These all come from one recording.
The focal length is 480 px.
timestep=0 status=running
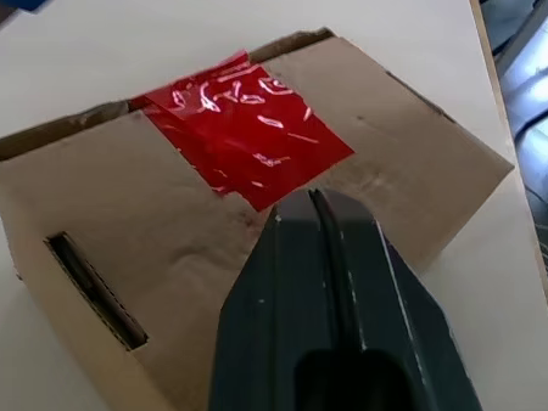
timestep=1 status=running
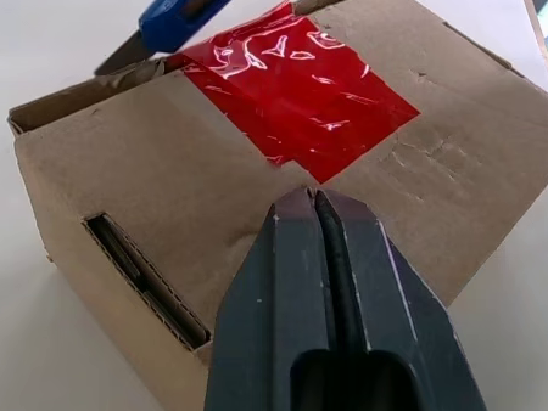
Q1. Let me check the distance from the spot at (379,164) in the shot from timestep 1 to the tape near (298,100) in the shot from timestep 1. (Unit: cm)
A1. 2.8 centimetres

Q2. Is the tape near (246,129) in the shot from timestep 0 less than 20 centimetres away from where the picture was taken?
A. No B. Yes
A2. B

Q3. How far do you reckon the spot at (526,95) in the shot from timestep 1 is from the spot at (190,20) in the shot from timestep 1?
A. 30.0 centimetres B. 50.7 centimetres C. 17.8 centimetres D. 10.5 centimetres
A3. D

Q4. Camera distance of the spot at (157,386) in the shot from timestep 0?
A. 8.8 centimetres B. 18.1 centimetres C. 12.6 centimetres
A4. A

